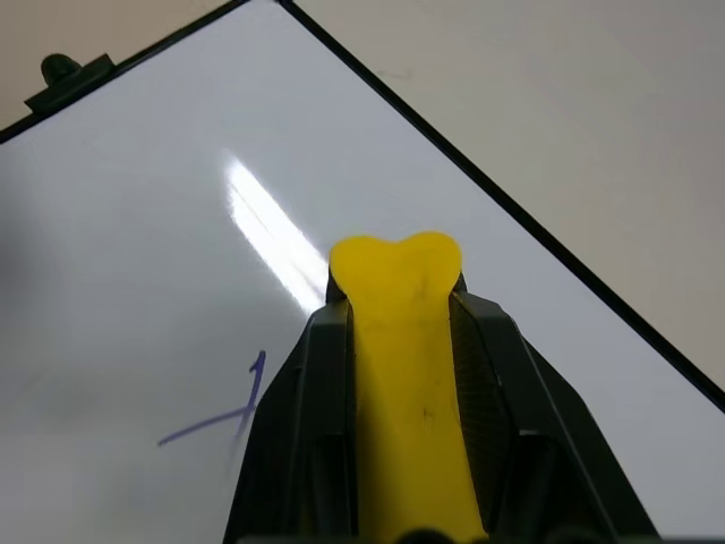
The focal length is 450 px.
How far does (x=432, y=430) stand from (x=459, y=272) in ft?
0.125

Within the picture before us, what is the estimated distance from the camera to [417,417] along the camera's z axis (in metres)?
0.086

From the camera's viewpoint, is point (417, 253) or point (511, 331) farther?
point (417, 253)

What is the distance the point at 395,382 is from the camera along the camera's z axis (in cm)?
8.9

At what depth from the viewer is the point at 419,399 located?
88 millimetres

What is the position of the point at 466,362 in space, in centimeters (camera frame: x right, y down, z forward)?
(2.0, 1.7, 8.2)

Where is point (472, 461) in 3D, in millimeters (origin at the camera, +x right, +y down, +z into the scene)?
(20, 32, 75)

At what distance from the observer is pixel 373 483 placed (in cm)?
8.1

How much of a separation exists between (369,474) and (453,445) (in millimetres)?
17

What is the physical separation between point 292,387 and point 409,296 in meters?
0.041

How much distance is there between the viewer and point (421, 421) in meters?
0.086

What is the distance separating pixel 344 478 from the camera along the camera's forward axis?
6.2cm

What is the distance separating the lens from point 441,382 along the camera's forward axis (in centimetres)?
9.0

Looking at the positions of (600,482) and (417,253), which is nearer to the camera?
(600,482)

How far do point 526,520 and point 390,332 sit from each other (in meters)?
0.043

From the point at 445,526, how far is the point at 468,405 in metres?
0.022

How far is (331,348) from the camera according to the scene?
0.073 m

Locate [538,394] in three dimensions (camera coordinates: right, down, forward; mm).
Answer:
(27, 18, 65)

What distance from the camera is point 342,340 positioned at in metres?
0.075
